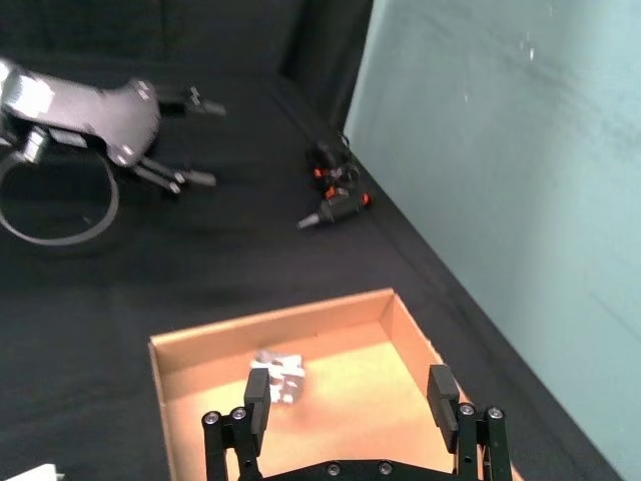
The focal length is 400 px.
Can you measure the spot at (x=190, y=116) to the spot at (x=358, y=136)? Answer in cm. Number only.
60.3
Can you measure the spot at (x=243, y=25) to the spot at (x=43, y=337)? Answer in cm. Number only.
69.5
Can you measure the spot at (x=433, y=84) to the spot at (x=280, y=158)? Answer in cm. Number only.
44.5
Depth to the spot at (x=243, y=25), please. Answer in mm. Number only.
768
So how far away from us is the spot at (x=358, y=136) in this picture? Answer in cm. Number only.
107.7
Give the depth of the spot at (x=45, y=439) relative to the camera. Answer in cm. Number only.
23.6
